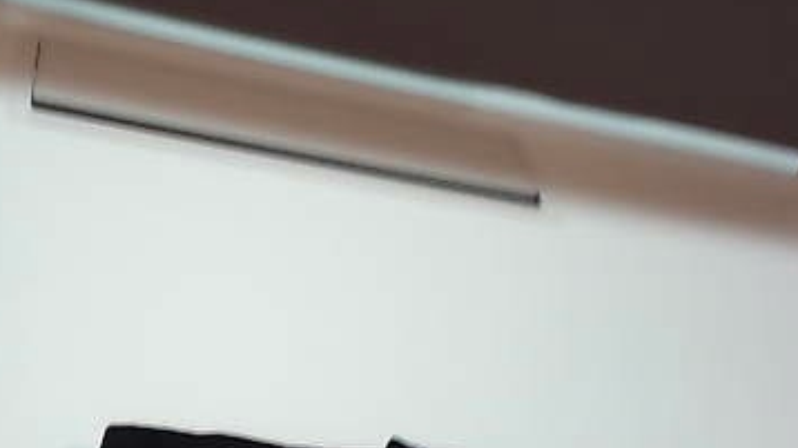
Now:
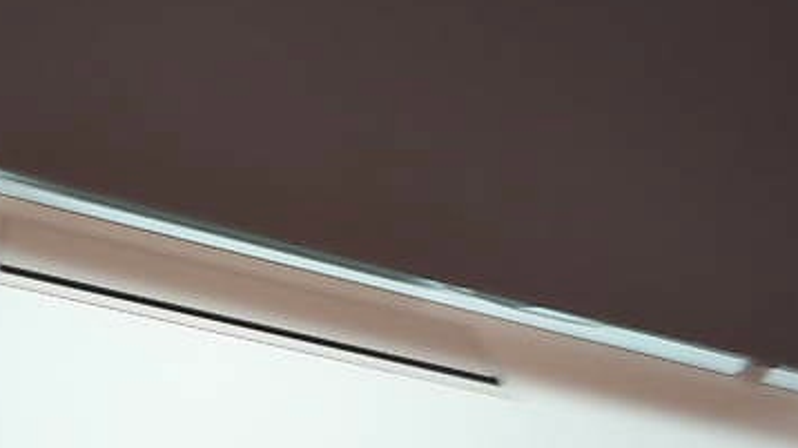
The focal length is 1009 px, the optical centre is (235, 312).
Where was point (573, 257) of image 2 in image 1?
[634, 59]
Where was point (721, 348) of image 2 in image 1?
[783, 145]
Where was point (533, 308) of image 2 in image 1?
[586, 108]
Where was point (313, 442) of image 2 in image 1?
[338, 288]
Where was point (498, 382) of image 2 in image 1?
[538, 201]
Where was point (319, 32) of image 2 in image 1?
out of view
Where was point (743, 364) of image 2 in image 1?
out of view
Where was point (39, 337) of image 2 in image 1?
[72, 186]
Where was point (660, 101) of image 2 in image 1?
out of view
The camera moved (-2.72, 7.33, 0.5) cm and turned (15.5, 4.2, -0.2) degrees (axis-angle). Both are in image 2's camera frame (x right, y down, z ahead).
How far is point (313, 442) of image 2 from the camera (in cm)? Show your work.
In image 1: (338, 288)
Lens distortion: small
With the camera's turn undone = (338, 288) rotated by (-15.5, -4.2, 0.2) degrees = (265, 566)
Shift in y = 566 - 442 = 124 px
Pixels from centre = 566 - 312 = 254 px
Depth = (focal length · move down - pixels from centre · move ahead) / shift = (1009 · 7.33 - 254 · 0.5) / 124 = (7395.97 - 127) / 124 = 7268.97 / 124 = 58.6 cm
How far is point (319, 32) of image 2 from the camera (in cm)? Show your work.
In image 1: out of view, so can't triangulate
Depth ≈ 72.4 cm
